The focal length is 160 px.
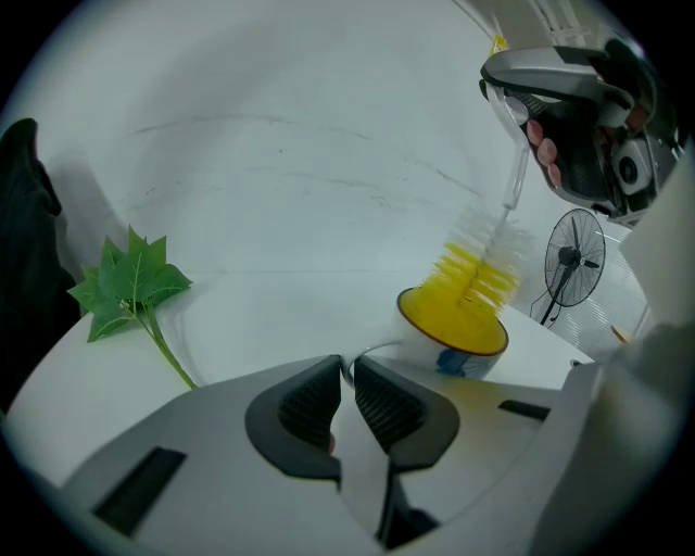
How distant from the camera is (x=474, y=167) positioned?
1.449ft

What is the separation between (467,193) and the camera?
471 mm

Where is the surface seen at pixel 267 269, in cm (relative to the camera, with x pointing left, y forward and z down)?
(18.4, 35.3, -1.5)

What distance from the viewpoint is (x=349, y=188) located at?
344 mm

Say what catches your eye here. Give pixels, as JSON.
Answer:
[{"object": "yellow-lined cup", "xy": [426, 345]}, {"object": "bottle brush", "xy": [478, 267]}, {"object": "leaf sprig", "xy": [125, 285]}]

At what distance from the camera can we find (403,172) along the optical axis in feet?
1.21

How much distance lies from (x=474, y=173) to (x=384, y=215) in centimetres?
42.6

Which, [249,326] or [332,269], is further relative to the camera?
[332,269]

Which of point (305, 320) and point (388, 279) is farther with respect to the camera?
point (388, 279)

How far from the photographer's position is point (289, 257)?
0.36 metres

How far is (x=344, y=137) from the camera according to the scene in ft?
0.97

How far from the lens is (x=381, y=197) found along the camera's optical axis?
0.38m

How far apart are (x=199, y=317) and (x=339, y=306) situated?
0.973 feet

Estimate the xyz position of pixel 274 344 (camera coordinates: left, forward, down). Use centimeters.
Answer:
(14.5, 29.1, 13.4)

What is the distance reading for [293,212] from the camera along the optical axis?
325mm

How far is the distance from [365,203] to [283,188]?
186mm

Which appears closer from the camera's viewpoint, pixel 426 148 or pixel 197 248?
pixel 197 248

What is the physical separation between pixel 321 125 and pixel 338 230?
0.24 metres
